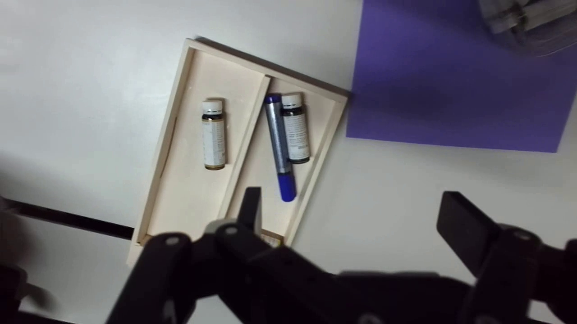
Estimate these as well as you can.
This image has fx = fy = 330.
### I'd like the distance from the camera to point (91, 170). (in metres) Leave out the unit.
0.407

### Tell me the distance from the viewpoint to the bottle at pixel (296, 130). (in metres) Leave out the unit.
0.371

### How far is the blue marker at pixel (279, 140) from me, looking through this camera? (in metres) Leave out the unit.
0.377

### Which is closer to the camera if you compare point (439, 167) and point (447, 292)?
point (447, 292)

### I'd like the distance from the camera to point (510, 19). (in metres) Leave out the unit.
0.340

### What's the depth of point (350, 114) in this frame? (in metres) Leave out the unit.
0.387

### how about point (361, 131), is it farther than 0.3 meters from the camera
yep

